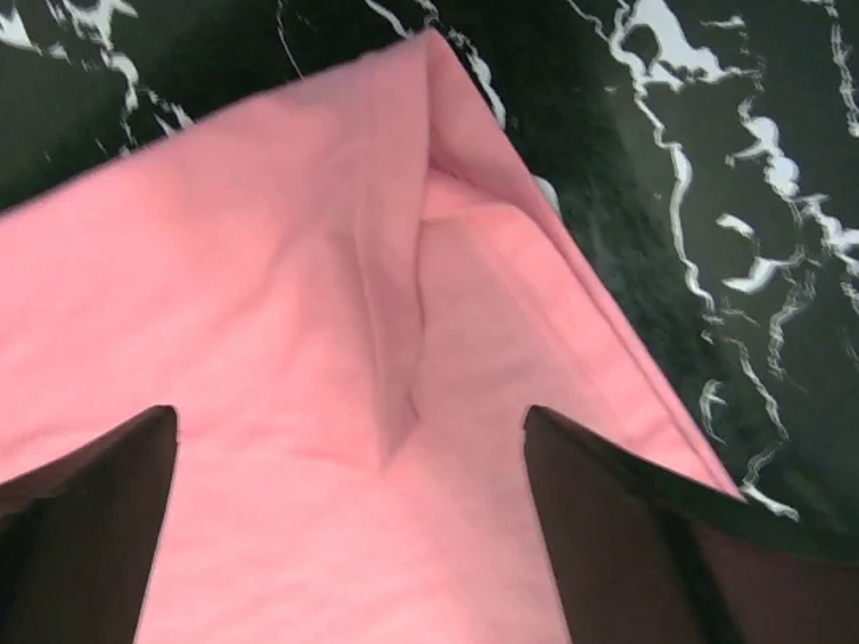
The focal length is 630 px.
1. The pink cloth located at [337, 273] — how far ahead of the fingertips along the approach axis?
8.7 centimeters
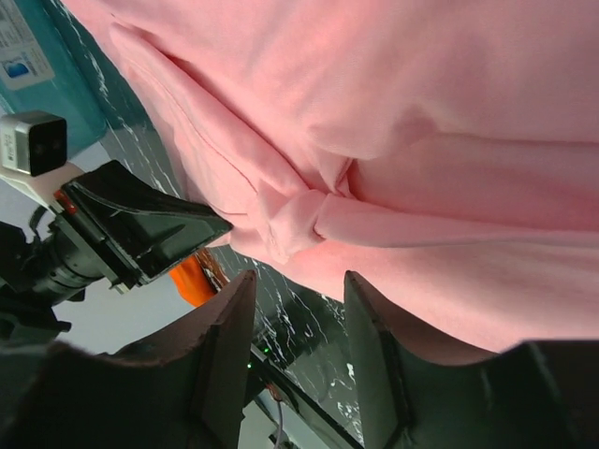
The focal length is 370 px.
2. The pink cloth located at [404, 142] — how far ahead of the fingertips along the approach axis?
1.9 centimeters
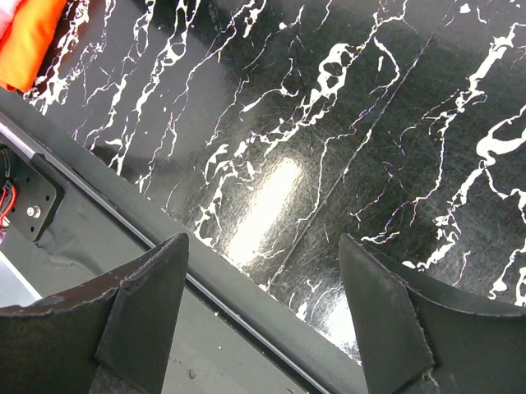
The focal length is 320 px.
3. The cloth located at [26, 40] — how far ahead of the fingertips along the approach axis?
28.6 centimeters
